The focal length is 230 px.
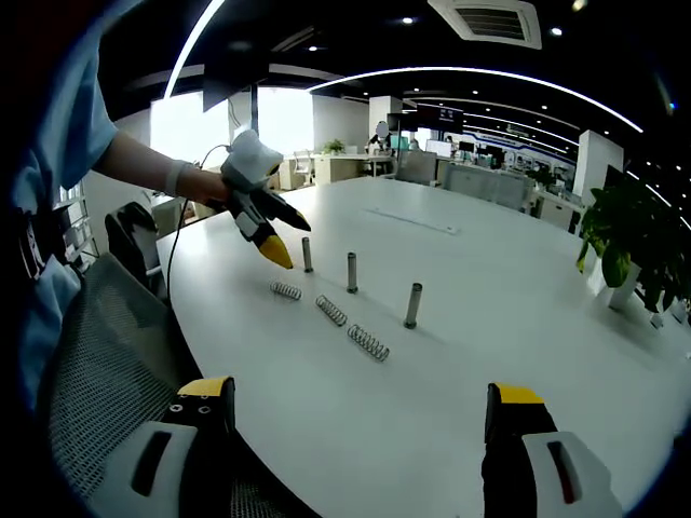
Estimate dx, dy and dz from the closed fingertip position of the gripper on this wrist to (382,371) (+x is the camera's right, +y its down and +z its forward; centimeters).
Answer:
(2.4, 3.6, 9.5)

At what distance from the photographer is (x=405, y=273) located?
381 millimetres

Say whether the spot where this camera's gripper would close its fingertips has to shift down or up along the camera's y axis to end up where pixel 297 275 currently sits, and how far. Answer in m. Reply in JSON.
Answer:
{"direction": "up", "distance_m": 0.063}

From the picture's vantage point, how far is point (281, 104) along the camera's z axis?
3.601 m

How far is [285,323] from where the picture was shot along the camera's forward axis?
0.278 m

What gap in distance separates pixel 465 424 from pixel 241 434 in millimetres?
203

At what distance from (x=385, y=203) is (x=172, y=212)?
88.17 inches

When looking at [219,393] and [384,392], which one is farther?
[384,392]

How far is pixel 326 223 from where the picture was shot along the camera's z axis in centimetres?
58.3

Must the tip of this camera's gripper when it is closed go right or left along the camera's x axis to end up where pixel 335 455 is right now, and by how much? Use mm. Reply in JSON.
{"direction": "left", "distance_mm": 21}

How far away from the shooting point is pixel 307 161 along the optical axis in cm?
422.3

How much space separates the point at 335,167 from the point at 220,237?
3748mm

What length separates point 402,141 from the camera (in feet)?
10.900

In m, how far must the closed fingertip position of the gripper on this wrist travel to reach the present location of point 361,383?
0.093

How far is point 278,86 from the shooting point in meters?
3.301

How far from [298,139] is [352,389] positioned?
17.150 feet

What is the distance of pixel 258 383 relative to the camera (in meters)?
0.200

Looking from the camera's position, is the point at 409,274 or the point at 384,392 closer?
the point at 384,392

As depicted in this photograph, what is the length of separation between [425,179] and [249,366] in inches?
103.18

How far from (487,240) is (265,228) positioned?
520 mm

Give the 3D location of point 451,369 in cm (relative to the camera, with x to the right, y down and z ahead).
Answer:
(10.3, 10.0, 21.8)

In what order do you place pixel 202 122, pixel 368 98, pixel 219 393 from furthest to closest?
pixel 368 98 > pixel 202 122 > pixel 219 393

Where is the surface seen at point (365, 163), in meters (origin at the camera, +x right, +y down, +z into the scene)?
(0.189, -2.198, 4.084)

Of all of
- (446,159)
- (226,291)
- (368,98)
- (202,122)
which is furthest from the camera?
(368,98)

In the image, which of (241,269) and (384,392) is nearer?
(384,392)

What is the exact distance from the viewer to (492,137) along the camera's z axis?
14.752 ft

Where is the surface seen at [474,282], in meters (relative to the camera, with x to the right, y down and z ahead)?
(0.203, 0.010, 0.358)
